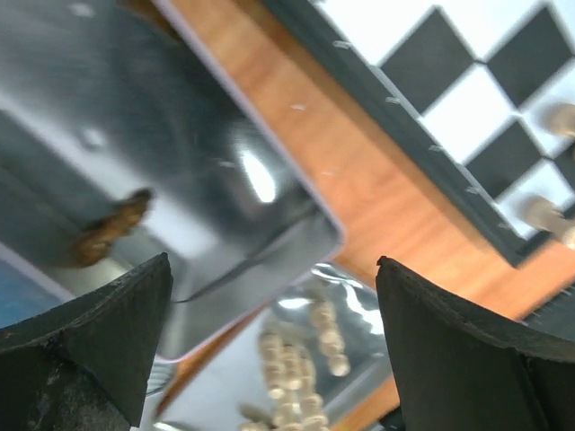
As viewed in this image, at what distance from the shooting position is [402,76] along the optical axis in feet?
0.578

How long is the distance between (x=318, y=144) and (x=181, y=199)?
0.259ft

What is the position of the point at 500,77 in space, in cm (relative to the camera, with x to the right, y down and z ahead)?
(10.0, -6.5, 18.4)

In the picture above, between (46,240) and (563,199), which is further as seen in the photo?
(563,199)

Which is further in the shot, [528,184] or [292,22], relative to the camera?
[528,184]

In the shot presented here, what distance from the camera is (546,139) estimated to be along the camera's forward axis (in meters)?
0.203

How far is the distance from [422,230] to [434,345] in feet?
0.511

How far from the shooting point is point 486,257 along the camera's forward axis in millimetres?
262

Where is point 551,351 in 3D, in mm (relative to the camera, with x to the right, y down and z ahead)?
(45, 23, 67)

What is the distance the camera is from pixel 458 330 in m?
0.084

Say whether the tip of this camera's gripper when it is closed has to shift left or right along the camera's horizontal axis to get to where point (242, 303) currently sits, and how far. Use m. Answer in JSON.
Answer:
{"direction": "left", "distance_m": 0.021}

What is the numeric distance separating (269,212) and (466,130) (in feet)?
0.359

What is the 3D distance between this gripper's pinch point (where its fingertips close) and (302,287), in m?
0.098

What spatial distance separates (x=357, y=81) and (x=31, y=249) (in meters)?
0.175

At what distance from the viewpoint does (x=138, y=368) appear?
0.111m

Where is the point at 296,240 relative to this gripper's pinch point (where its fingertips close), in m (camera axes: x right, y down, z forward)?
(0.010, -0.004, 0.080)

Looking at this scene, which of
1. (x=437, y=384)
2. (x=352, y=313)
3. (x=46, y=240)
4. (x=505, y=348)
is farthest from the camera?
(x=352, y=313)

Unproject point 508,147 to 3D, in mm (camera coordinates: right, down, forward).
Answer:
(114, -35, 202)

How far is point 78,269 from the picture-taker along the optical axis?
199mm

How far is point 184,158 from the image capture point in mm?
197

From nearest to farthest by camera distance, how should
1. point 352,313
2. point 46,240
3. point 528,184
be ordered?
point 46,240, point 528,184, point 352,313

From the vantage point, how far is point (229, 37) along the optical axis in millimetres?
176

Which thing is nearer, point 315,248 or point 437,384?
point 437,384

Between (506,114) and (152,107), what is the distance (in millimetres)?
172

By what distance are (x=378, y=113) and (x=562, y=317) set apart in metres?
0.244

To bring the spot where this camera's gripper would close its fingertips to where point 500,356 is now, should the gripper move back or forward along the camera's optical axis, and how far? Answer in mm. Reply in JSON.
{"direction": "back", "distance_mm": 80}

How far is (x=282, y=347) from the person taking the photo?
0.261 meters
